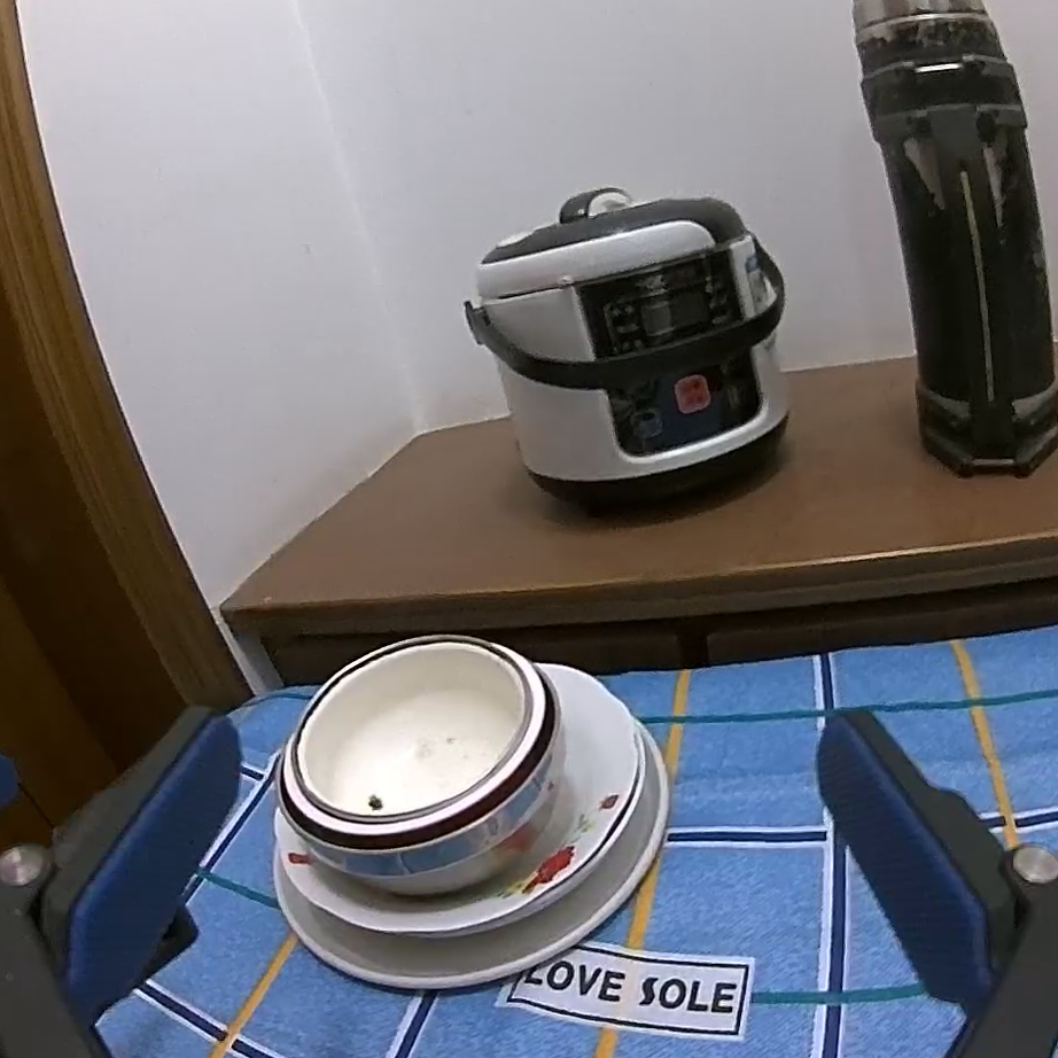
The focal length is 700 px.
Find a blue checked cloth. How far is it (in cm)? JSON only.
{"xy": [1050, 795], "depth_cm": 23.9}
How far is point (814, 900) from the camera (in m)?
0.25
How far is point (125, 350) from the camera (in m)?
0.47
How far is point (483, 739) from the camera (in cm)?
32.0
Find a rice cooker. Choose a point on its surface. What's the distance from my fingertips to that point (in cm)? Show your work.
Where the fingertips would meet: pixel (529, 709), depth ≈ 12.9 cm
Rice cooker: pixel (632, 352), depth ≈ 42.9 cm
Forward = object depth - fingertip depth = 42.9 - 12.9 = 30.0 cm
Right of the fingertips ≈ 6.7 cm
Down from the fingertips ≈ -13.9 cm
Straight-line distance = √(forward² + right² + down²) = √(30.0² + 6.7² + (-13.9)²) = 33.7 cm
